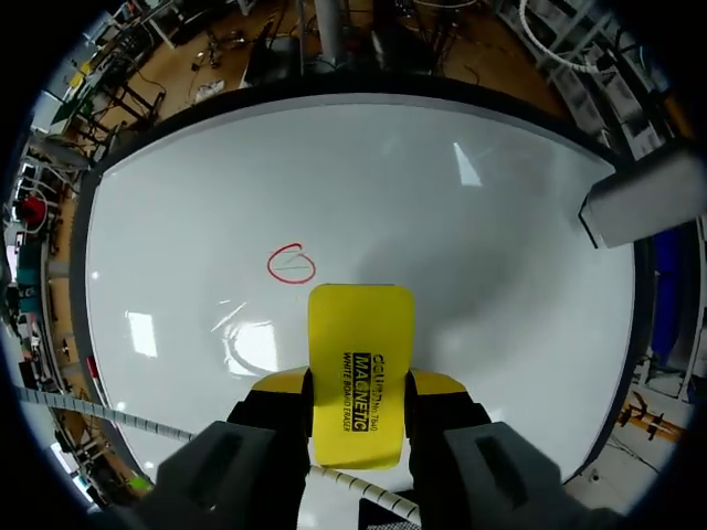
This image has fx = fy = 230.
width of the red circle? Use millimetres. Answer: 31
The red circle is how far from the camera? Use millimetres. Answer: 170
